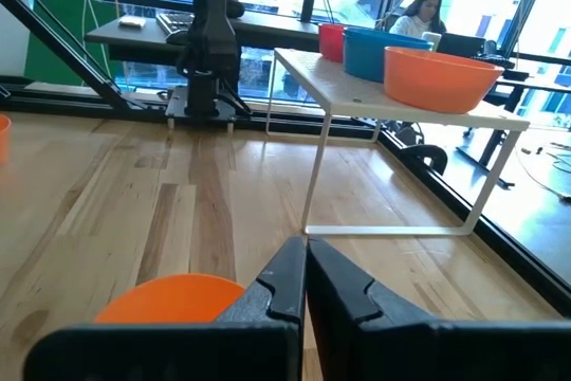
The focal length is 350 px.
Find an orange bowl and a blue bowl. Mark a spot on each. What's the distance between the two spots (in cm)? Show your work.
Orange bowl: pixel (439, 83), depth ≈ 33.4 cm
Blue bowl: pixel (366, 41), depth ≈ 42.6 cm
Gap across the image ≈ 9.2 cm
Depth gap = 42.6 − 33.4 = 9.2 cm
Distance = √(gap across the image² + depth gap²) = √(9.2² + 9.2²) = 13.0 cm
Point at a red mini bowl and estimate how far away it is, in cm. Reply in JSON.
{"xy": [330, 32], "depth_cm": 54.7}
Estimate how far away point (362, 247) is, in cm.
39.1
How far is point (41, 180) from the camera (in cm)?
42.0
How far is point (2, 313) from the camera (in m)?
0.26
